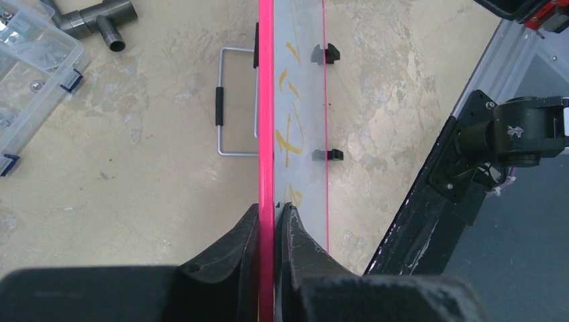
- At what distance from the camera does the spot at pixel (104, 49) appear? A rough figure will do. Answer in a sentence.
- That's 14 in.
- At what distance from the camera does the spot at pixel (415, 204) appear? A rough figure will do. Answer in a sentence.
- That's 18 in.
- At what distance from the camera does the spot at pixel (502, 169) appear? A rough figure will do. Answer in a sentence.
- That's 19 in.
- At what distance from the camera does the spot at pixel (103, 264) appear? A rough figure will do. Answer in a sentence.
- That's 14 in.
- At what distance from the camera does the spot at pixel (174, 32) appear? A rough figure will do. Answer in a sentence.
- That's 15 in.
